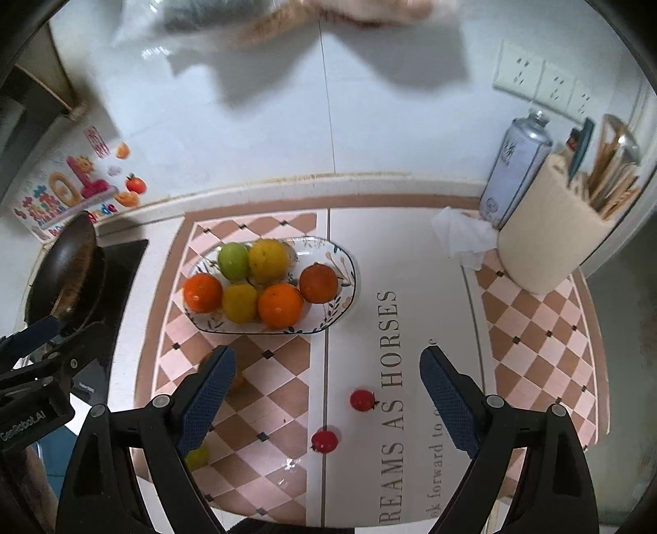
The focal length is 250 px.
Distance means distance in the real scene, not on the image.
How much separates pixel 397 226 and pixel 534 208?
24.2 cm

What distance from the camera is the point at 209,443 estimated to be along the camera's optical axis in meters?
0.280

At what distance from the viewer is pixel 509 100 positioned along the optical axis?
0.256m

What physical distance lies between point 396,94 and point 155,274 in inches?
21.51

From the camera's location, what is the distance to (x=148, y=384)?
1.065 feet

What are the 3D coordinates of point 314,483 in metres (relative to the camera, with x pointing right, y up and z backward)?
(-0.016, -0.263, -0.250)

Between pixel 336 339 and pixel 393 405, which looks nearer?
pixel 393 405

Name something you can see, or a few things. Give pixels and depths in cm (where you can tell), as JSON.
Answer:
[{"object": "spray can", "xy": [518, 164], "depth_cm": 29.0}, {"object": "beige utensil holder", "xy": [554, 230]}, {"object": "oval patterned plate", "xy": [349, 263], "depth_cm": 36.9}, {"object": "crumpled tissue", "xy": [462, 238], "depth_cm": 39.4}]

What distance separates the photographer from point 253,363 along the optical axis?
1.107ft

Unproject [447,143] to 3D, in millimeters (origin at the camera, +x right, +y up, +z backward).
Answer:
(213, 239, -365)

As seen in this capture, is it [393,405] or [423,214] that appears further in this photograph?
[423,214]

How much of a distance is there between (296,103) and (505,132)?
0.368 m

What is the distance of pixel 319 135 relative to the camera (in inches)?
14.65

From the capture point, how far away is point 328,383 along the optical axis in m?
0.317

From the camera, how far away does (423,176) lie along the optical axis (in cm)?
43.6

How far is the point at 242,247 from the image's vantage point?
1.228 ft

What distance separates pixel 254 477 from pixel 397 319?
0.304 metres

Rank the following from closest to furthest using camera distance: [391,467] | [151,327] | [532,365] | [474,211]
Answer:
1. [391,467]
2. [532,365]
3. [151,327]
4. [474,211]
